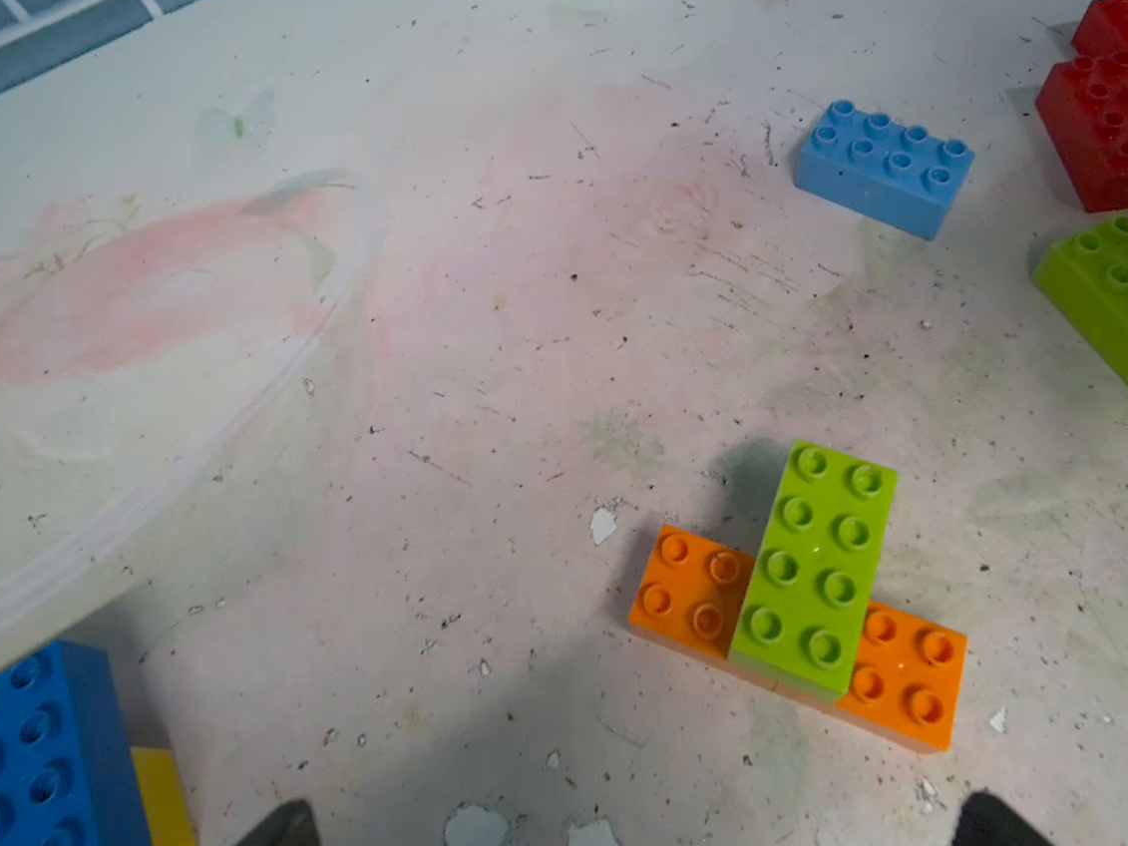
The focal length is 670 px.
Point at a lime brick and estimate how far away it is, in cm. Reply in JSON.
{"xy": [807, 601], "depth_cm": 18.2}
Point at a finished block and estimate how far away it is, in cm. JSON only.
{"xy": [873, 165], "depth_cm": 27.0}
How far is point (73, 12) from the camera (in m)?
0.40
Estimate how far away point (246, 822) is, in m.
0.21
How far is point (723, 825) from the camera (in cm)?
19.6
